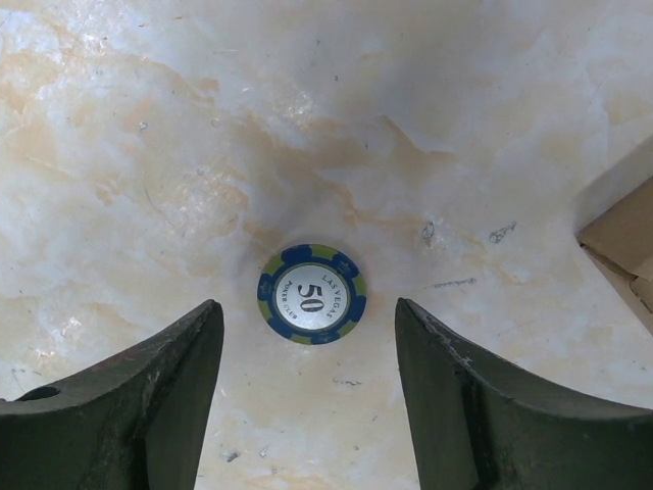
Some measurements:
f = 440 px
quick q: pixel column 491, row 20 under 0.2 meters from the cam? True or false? True
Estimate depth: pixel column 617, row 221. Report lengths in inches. The distance from the camera to pixel column 617, row 221 is 5.6 inches.
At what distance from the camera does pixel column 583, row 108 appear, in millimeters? The depth of pixel column 583, row 108 is 139 millimeters.
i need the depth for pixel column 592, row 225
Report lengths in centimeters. The z-distance from the camera to pixel column 592, row 225 is 15.0 centimeters.
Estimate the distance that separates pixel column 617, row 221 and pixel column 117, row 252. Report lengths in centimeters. The real-world distance between pixel column 617, row 221 and pixel column 117, row 252 is approximately 17.2 centimeters.
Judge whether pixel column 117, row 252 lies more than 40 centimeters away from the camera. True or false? False
